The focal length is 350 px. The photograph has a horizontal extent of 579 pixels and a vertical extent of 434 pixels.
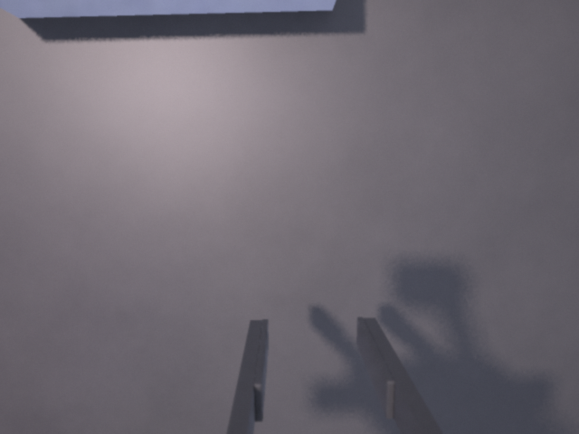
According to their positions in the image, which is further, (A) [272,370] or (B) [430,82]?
(A) [272,370]

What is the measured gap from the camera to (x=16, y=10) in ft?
0.563

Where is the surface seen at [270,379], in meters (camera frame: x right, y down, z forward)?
(-0.012, 0.103, 0.219)

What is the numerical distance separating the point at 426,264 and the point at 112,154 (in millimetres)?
193

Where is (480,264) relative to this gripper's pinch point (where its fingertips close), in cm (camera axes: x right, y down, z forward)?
(10.8, -1.4, 8.1)

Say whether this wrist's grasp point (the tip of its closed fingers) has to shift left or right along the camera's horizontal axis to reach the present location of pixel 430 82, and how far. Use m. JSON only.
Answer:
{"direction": "right", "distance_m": 0.070}

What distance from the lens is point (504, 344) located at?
0.221 m

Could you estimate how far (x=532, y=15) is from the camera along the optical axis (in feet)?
0.622

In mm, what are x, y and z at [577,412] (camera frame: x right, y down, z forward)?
(192, 131, 232)

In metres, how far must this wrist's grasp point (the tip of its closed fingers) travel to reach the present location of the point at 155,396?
0.146

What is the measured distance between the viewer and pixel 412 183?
7.96 inches

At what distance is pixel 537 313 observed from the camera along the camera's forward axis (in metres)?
0.219

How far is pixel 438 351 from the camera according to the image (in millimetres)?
220

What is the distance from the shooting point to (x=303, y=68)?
0.190 meters

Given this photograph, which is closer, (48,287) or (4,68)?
(4,68)

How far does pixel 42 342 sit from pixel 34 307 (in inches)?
0.87

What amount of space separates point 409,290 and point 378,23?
6.06 inches

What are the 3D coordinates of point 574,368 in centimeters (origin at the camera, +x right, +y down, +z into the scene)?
(18.6, 9.9, 22.6)

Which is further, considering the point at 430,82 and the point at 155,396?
the point at 155,396

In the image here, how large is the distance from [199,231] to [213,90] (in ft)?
0.261

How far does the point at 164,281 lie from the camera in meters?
0.206

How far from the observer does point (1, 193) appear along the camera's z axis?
7.66 inches

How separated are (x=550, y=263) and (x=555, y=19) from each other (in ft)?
0.459

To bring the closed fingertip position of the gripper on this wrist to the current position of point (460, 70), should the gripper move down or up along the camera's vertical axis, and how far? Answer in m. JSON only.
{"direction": "up", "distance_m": 0.124}

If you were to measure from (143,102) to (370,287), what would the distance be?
168mm
